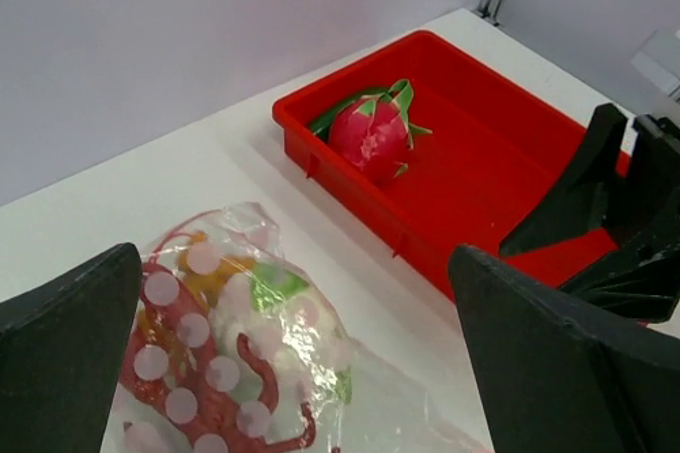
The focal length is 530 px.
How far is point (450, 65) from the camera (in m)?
0.74
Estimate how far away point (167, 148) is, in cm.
67.0
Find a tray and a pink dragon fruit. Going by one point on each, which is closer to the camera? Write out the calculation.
Tray: at (498, 147), depth: about 72.0 cm
Pink dragon fruit: at (371, 132), depth: about 59.1 cm
Depths: 59.1 < 72.0
Closer: pink dragon fruit
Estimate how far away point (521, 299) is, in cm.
10.6
